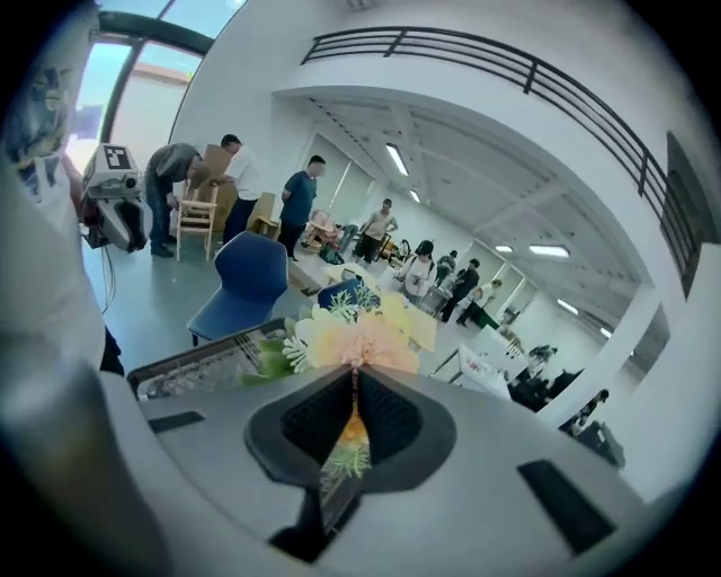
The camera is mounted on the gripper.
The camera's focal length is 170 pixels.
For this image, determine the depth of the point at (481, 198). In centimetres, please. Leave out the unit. 283.6
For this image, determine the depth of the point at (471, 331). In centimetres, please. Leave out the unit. 450.0
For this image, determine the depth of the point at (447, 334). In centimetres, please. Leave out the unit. 362.1
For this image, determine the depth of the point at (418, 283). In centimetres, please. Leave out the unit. 198.9
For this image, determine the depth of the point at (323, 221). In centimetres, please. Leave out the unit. 370.0
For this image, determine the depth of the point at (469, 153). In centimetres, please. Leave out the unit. 179.0
